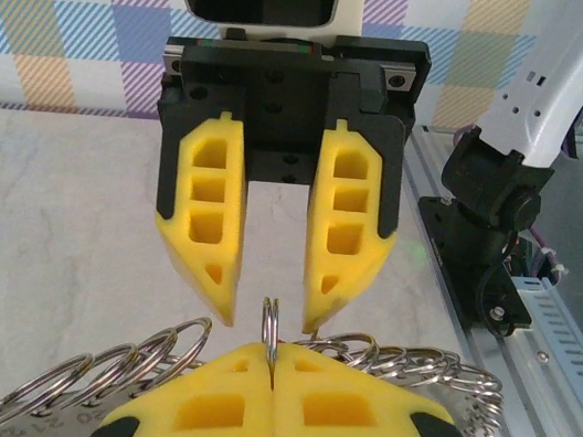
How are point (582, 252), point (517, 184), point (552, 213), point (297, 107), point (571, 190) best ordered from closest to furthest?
point (297, 107), point (517, 184), point (582, 252), point (552, 213), point (571, 190)

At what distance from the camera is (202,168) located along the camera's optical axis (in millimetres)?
134

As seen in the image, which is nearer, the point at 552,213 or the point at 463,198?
the point at 463,198

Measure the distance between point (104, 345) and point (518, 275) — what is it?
44.4 cm

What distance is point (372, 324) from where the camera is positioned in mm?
428

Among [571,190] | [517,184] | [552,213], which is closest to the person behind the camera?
[517,184]

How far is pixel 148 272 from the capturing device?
44.9cm

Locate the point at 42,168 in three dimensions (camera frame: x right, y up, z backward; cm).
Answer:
(-33.8, 6.8, -56.6)

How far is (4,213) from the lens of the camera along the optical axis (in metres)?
0.493

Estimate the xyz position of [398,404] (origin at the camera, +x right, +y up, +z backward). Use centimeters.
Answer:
(1.6, -2.8, -6.7)

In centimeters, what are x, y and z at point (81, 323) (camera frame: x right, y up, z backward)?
(-19.5, -9.8, -39.4)

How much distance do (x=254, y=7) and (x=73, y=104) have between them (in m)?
0.726

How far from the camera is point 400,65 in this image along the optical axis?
155mm

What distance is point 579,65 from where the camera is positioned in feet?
1.130

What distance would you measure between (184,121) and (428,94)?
2.163ft

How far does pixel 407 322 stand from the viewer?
435 mm

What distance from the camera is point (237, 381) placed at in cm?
7.4

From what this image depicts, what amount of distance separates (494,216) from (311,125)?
1.032 feet

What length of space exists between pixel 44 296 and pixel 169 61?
35.1 centimetres

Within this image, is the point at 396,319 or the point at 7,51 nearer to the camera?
the point at 396,319

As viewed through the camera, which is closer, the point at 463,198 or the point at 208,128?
the point at 208,128

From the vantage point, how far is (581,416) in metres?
0.378

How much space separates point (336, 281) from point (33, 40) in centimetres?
73.9
